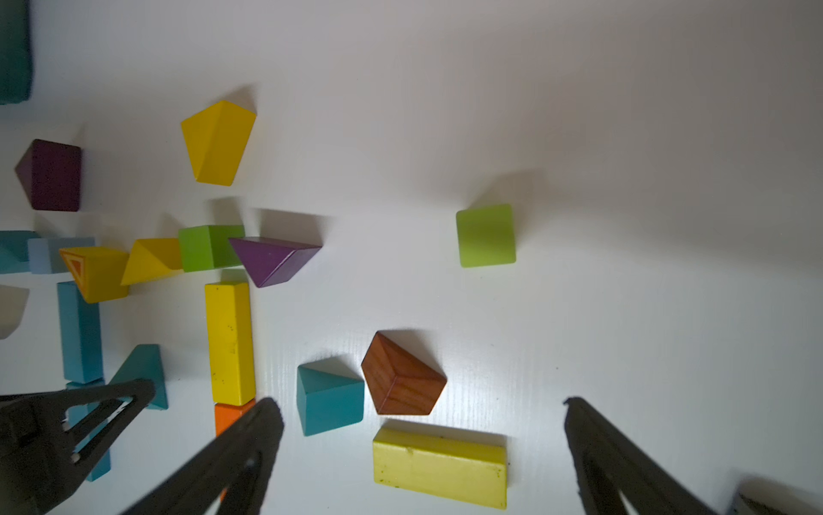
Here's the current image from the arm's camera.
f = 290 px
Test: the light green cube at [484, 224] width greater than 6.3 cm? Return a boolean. false
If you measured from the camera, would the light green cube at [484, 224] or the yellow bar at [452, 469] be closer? the light green cube
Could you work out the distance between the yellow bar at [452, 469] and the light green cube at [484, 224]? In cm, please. 15.0 cm
